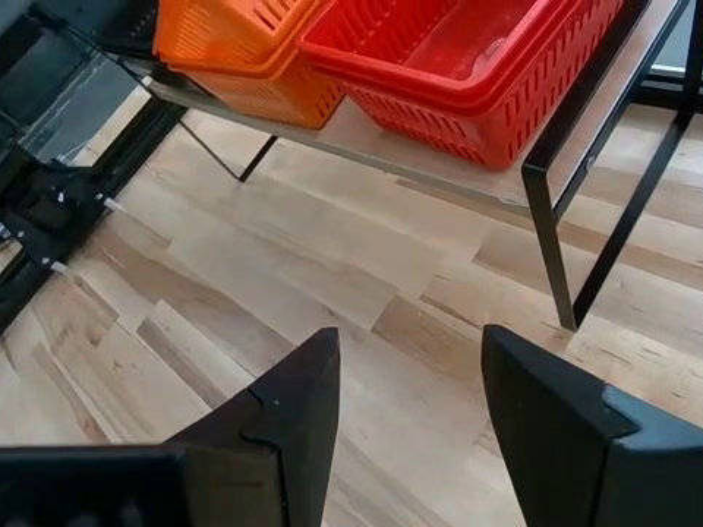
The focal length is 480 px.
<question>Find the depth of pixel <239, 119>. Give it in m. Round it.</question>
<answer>0.38</answer>
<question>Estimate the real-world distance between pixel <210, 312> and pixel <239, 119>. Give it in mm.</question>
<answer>212</answer>
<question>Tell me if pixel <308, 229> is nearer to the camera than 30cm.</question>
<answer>no</answer>
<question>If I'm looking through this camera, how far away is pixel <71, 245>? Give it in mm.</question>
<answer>672</answer>
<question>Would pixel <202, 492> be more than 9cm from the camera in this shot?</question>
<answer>no</answer>
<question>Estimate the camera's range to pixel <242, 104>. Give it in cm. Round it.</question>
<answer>34</answer>
